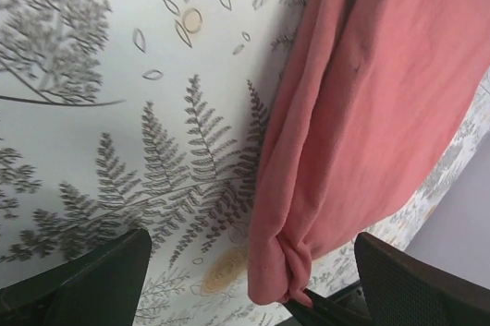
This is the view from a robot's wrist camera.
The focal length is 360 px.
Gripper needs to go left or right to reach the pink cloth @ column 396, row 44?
Right.

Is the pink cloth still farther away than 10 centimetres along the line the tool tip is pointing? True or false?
False.

